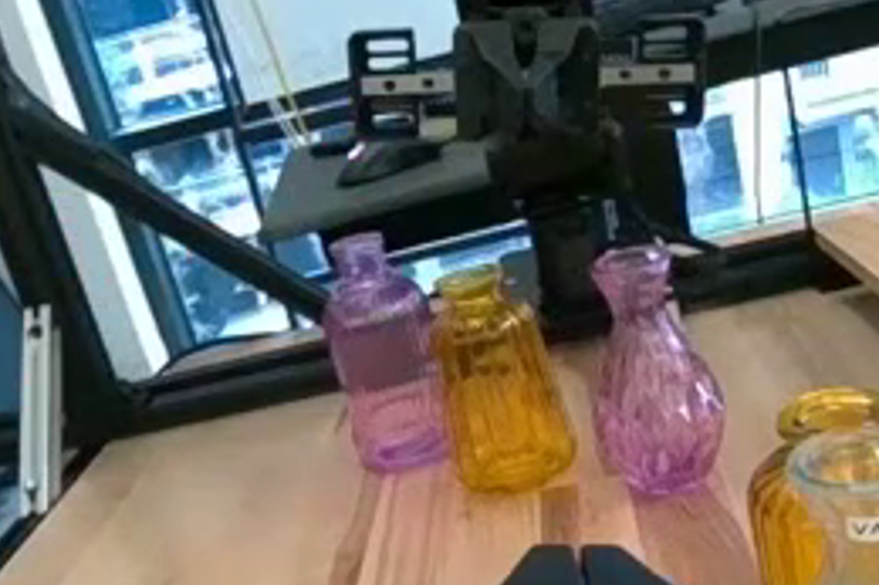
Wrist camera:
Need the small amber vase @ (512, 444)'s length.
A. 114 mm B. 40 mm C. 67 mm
A

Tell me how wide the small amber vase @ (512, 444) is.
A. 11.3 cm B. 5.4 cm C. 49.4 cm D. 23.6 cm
B

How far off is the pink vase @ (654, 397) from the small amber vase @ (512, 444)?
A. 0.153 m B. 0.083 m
B

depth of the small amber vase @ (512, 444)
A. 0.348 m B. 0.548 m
B

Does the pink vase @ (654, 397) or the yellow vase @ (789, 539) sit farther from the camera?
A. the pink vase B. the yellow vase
A

